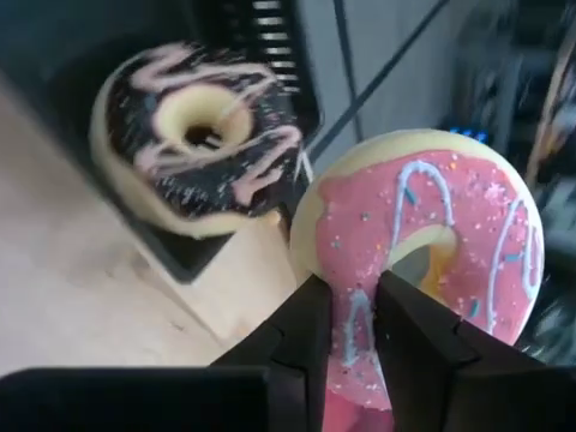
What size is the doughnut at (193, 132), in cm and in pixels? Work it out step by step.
True size ≈ 7.8 cm
Edges: (92, 121), (300, 161)
Size in the image = √((300 - 92)² + (161 - 121)²) = 212 px
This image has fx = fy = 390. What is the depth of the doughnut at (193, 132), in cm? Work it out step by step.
Depth = focal length · true size / size in the image = 390 · 7.8 / 212 = 14.3 cm
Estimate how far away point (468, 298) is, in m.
0.109
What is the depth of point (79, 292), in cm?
17.9
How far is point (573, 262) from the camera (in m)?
3.598
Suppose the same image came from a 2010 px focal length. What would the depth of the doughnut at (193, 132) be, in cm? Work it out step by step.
Depth = focal length · true size / size in the image = 2010 · 7.8 / 212 = 74.0 cm
